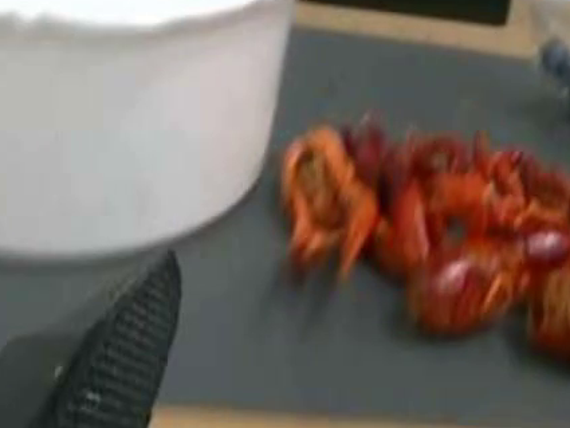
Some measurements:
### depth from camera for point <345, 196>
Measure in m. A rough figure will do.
0.32 m

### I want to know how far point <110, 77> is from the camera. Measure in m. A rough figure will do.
0.26 m

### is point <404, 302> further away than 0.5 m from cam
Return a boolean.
False

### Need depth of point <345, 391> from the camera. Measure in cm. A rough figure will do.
26 cm

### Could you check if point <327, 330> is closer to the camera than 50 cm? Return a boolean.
True

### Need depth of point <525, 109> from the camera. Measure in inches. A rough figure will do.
19 in

